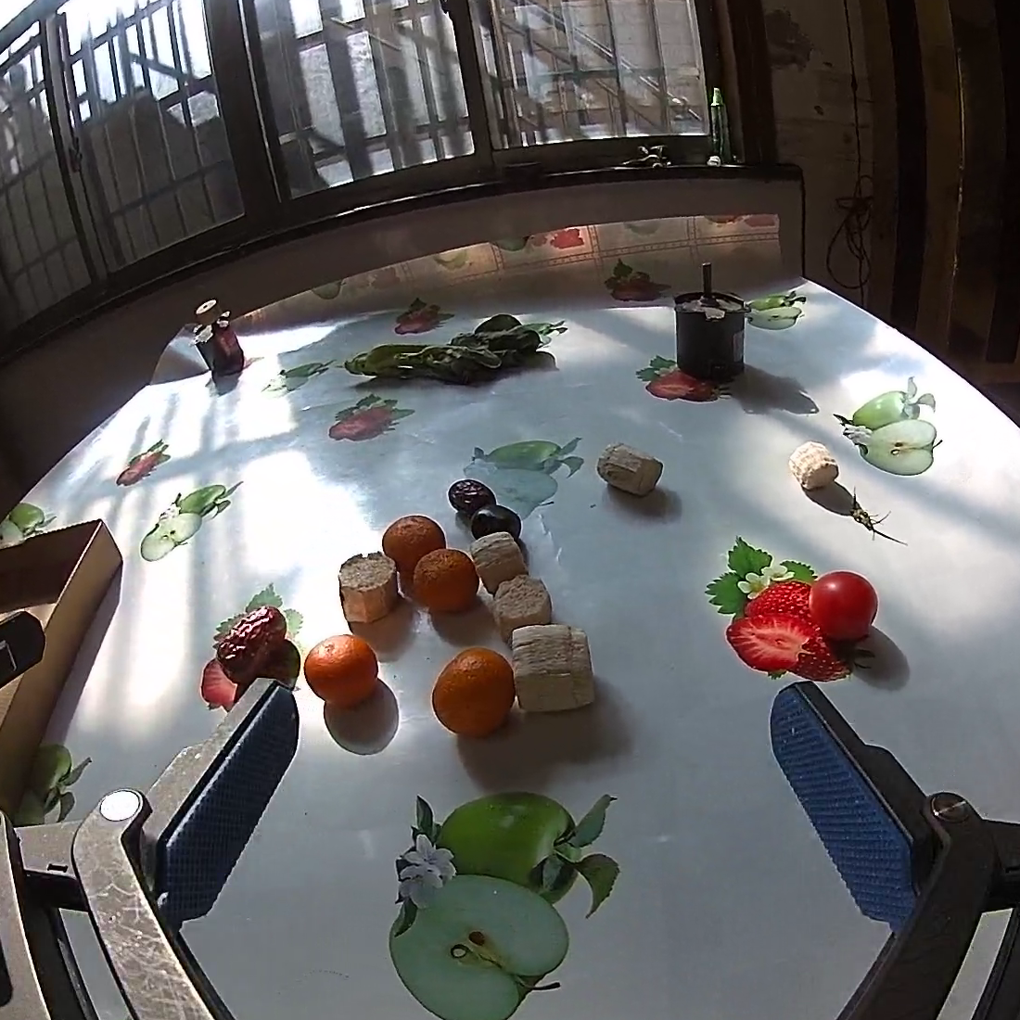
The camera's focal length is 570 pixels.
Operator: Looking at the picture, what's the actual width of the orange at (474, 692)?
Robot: 3.1 cm
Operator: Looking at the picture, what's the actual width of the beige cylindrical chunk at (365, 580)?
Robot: 2.9 cm
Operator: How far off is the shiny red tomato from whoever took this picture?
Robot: 21.2 cm
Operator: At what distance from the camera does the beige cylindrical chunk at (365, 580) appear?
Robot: 26.9 cm
